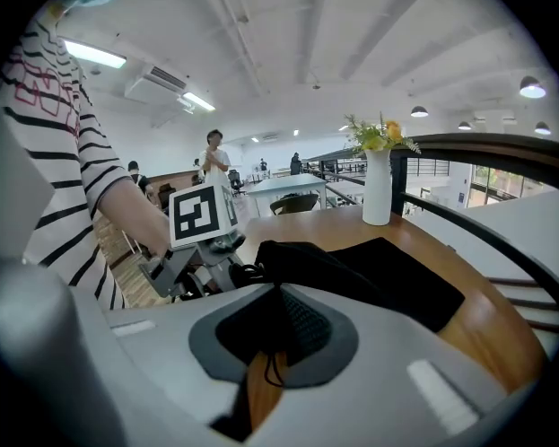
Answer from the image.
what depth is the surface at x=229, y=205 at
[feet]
0.5

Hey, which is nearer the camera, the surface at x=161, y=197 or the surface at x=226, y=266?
surface at x=226, y=266

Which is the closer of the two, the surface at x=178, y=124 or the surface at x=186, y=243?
surface at x=186, y=243

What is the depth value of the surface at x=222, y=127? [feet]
13.2

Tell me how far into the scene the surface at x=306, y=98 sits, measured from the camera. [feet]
10.7

